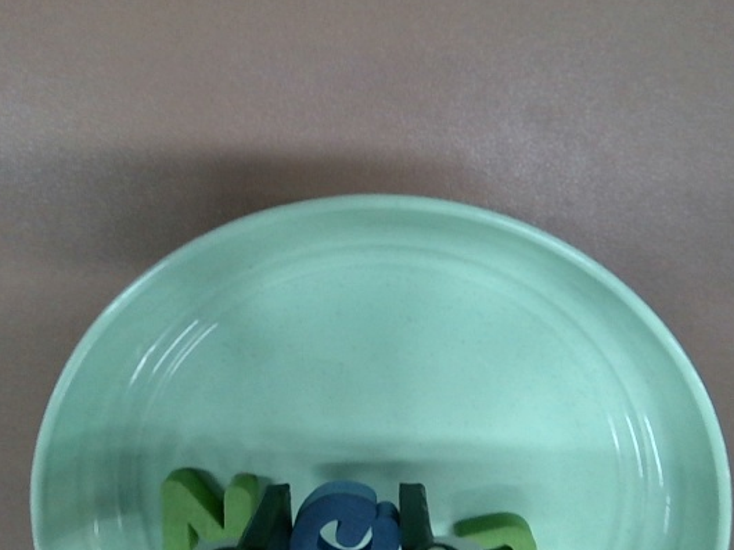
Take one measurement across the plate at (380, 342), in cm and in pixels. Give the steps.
Physical size: about 17.6 cm
Edge pixels: (59, 382), (720, 434)
Size in pixels = sqrt((720 - 59)^2 + (434 - 382)^2) = 663 px
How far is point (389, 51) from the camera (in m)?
0.147
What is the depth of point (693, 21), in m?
0.143
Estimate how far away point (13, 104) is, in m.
0.153
